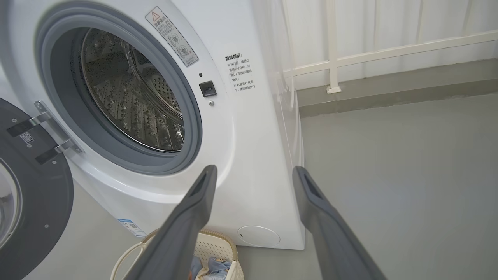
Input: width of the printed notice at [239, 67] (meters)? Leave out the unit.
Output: 0.030
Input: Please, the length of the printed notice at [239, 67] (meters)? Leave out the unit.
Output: 0.046
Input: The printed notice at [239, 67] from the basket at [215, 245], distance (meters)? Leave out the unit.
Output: 0.429
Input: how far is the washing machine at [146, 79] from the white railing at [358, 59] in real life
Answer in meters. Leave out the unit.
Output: 0.915
